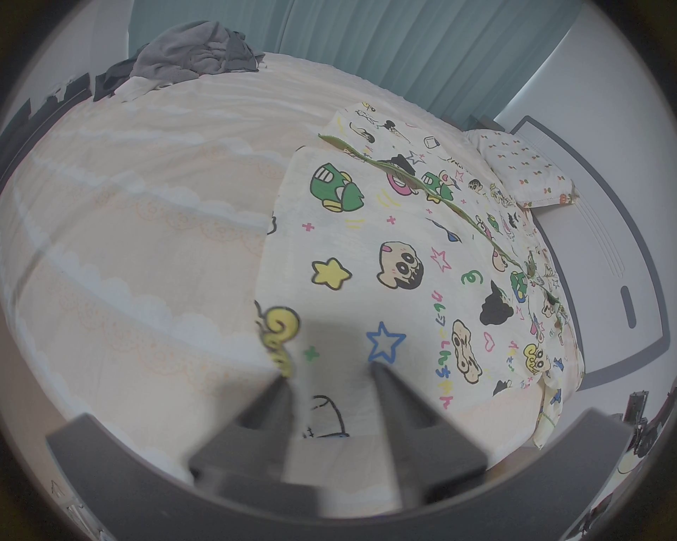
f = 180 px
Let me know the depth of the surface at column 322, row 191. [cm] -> About 13.5 cm
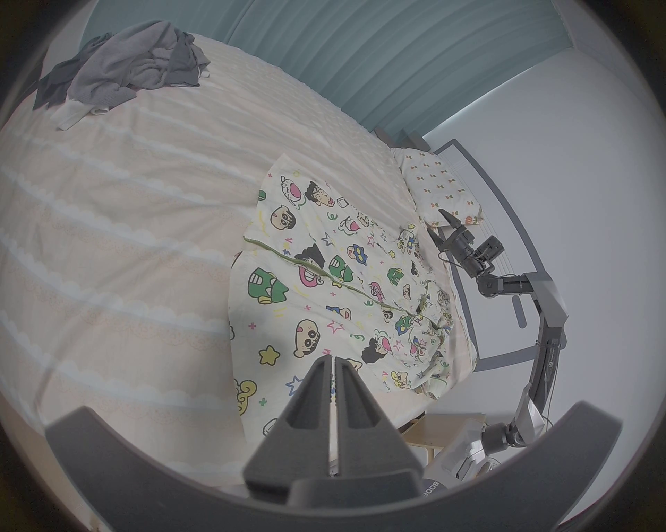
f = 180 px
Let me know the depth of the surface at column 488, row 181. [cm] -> About 80.0 cm
